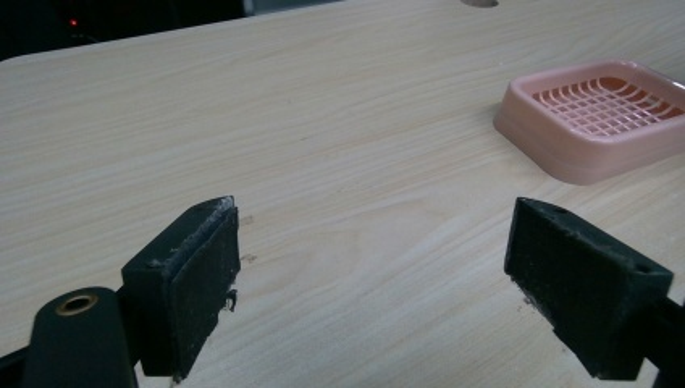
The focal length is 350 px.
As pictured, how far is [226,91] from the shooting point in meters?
0.305

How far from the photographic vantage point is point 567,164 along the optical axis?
0.734 ft

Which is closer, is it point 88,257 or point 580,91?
point 88,257

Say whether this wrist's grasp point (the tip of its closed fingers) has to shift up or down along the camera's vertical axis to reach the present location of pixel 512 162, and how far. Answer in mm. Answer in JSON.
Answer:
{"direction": "up", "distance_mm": 30}

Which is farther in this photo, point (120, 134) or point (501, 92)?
point (501, 92)

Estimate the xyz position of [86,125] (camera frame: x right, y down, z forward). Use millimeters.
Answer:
(-199, -54, 271)

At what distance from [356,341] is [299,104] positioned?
198 mm

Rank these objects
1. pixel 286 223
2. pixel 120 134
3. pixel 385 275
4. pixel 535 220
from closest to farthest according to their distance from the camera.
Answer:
pixel 535 220
pixel 385 275
pixel 286 223
pixel 120 134

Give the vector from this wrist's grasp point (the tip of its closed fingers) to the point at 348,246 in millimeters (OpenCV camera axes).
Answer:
(-7, 22, 82)

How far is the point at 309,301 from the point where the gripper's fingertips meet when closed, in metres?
0.079

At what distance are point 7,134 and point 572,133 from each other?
39.7cm

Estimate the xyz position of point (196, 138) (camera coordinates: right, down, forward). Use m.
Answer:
(-0.109, -0.042, 0.260)

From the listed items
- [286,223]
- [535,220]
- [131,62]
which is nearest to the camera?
[535,220]

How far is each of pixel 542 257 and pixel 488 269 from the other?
0.106 meters

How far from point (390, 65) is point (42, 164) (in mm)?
289

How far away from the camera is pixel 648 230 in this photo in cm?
20.3

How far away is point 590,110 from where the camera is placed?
26.5 centimetres

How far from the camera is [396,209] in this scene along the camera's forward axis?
21.4cm

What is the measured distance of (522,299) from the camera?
0.570ft

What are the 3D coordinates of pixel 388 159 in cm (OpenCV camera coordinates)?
(3.2, -2.4, 24.5)

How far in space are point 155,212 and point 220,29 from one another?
0.879 ft

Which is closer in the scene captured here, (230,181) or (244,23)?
(230,181)

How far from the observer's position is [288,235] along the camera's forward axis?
0.200m

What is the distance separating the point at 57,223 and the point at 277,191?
0.129m

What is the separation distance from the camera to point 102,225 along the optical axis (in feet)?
0.671

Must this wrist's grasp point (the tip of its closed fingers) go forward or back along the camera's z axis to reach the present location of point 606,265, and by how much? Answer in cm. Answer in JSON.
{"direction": "back", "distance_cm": 4.4}

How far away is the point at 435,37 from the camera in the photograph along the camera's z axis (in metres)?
0.380
